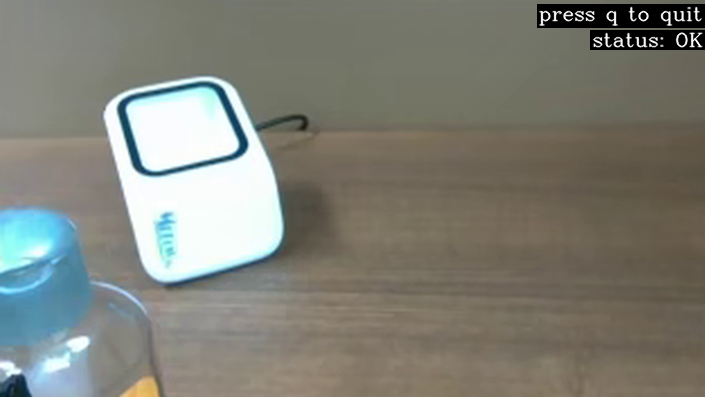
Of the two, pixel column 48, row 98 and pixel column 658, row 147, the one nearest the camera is pixel column 658, row 147.
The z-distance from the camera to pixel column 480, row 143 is 0.60m.
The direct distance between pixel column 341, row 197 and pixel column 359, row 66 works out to 0.13m.
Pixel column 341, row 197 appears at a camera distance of 0.54m.
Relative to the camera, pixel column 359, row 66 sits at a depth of 0.61m.
